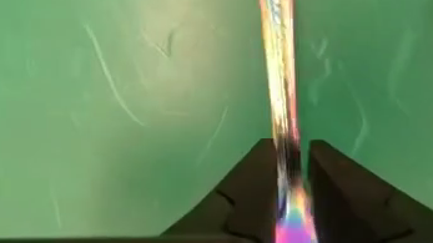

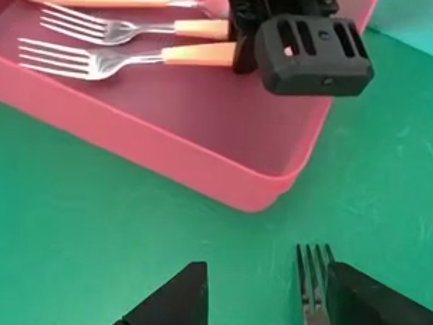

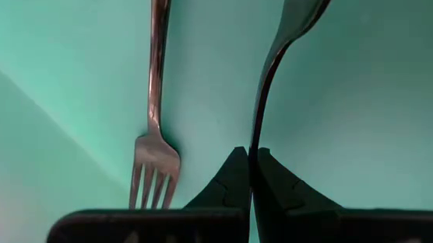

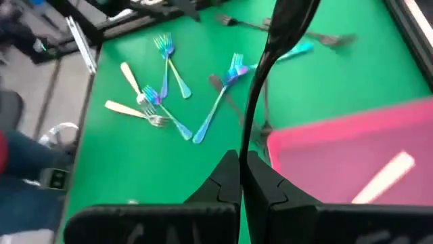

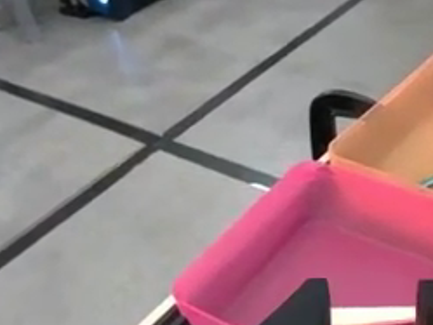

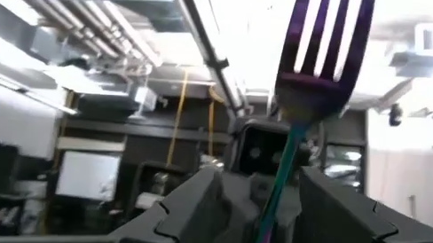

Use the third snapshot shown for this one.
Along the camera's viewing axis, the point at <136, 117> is 11 cm out.
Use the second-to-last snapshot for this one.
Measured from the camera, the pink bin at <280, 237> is 51 cm away.
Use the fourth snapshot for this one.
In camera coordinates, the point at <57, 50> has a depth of 73 cm.
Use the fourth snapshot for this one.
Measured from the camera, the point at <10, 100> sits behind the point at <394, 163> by 78 cm.
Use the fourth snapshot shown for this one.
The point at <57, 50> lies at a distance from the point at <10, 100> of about 63 cm.
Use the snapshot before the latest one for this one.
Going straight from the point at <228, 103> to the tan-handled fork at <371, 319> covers 207 cm.
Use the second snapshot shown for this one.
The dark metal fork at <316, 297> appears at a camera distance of 26 cm.
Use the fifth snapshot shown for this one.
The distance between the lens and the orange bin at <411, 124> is 63 cm.
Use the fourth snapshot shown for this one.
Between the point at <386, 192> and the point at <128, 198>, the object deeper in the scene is the point at <128, 198>.
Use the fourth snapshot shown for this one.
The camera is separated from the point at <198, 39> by 56 cm.
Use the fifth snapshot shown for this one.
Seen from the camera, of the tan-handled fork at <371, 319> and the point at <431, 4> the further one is the point at <431, 4>.
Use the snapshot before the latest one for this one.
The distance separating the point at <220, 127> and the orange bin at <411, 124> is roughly 170 cm.
